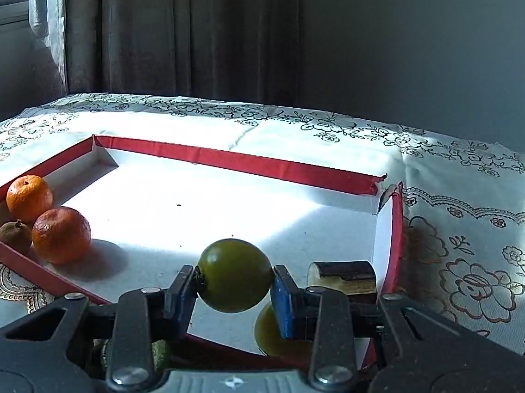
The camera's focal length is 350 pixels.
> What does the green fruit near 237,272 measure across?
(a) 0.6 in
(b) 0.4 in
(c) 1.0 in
c
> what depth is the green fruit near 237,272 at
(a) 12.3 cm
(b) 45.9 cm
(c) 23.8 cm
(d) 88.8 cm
a
